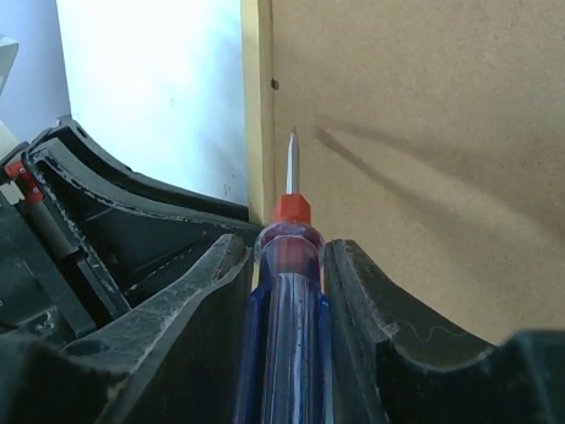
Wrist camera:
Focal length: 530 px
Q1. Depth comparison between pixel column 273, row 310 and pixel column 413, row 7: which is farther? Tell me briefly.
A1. Pixel column 413, row 7 is more distant.

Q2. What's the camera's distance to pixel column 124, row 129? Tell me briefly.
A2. I'd estimate 19.1 in.

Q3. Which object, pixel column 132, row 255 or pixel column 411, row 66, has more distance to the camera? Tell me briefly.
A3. Farther: pixel column 132, row 255

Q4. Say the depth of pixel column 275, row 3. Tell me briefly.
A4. About 9.3 in.

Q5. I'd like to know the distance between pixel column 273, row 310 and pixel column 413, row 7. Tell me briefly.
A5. About 4.5 in.

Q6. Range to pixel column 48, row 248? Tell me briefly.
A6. Approximately 9.5 in.

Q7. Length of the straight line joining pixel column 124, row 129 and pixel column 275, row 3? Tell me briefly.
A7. My estimate is 11.2 in.

